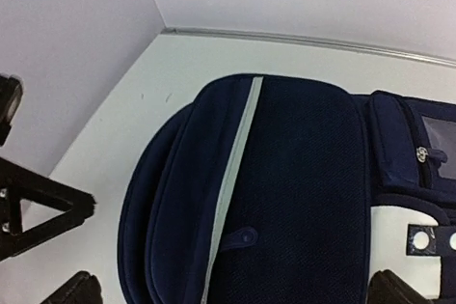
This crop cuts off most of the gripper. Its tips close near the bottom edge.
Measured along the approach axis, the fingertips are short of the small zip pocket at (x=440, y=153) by 6.6 inches.
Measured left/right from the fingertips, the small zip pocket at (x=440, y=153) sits 7.2 inches to the right.
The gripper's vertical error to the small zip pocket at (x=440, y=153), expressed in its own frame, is 2.2 inches down.
